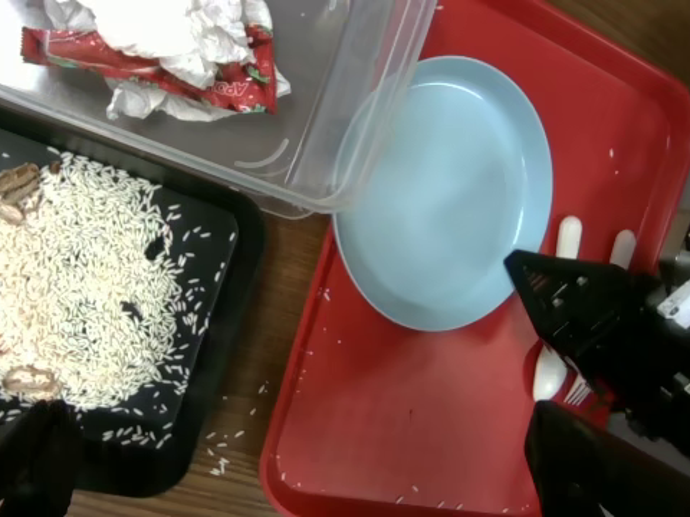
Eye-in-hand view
[request] Find the distance between the red-and-white wrapper near (x=255, y=89) and the camera. I need it in mm. A rough figure will do. Answer in JSON.
[reply] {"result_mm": 271}
[request] How far does the red-and-white wrapper near (x=255, y=89) sit from the spot at pixel (x=430, y=240), in mm? A rough figure will do. Answer in JSON.
[reply] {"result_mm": 164}
[request] depth from camera for the spot at pixel (x=430, y=240)
I need it in mm. A rough figure will do. Answer in JSON.
[reply] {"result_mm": 350}
[request] What distance separates the spot at pixel (x=506, y=486) from the camera, in mm? A rough figure will do. Answer in JSON.
[reply] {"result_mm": 410}
[request] Distance of the spot at pixel (x=618, y=292) relative to the spot at pixel (x=578, y=300), in mm? A rough figure will do. Answer in JSON.
[reply] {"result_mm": 23}
